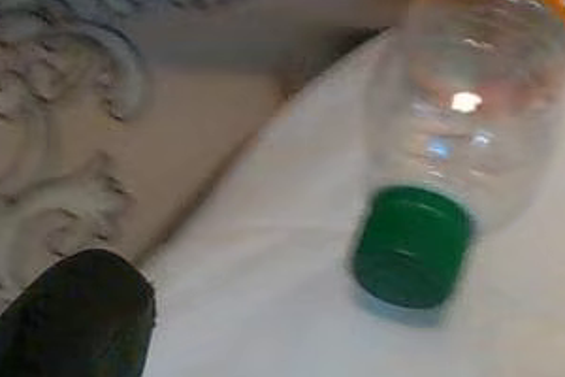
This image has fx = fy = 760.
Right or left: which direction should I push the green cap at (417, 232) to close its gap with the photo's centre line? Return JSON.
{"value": "left"}
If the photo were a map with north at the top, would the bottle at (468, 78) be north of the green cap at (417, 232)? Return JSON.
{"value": "yes"}
